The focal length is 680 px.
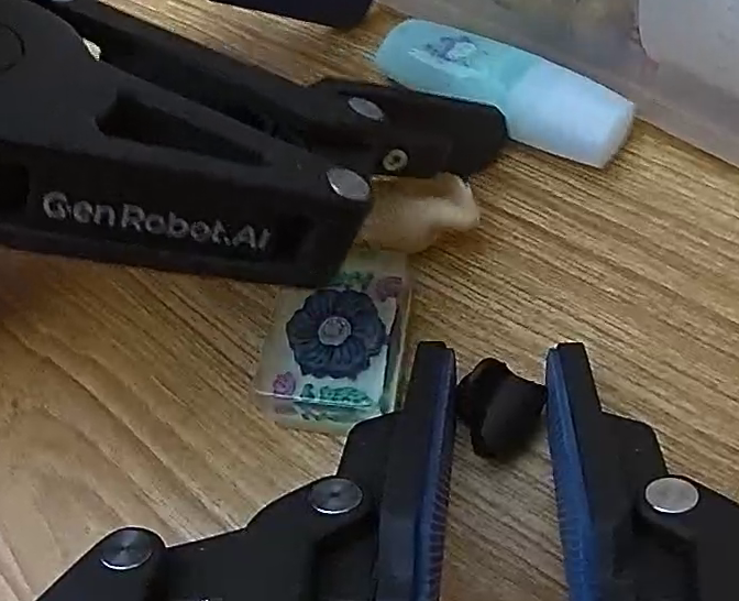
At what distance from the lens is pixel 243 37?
0.693 ft

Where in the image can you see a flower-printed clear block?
(334, 349)

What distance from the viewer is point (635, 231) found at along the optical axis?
14.5 cm

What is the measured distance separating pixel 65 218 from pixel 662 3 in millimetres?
123

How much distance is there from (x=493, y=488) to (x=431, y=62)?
0.344 feet

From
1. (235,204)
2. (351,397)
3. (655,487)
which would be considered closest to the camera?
(655,487)

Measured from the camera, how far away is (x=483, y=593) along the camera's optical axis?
0.368ft

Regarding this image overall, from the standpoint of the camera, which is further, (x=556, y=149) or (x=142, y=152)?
(x=556, y=149)

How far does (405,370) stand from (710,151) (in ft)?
0.299

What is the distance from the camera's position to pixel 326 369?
0.127 meters

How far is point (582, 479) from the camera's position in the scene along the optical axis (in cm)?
8.1

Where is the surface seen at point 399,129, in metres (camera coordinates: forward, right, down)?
(0.129, 0.006, -0.033)

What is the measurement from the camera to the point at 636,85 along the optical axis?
151 mm

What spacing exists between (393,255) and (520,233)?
0.031 meters

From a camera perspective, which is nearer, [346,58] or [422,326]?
[422,326]

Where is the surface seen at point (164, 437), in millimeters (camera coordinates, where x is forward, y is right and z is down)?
(140, -44, 30)

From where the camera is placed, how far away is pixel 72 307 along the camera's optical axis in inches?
6.40

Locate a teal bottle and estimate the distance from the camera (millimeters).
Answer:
(505, 83), 156 millimeters

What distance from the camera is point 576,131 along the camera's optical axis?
0.150 meters
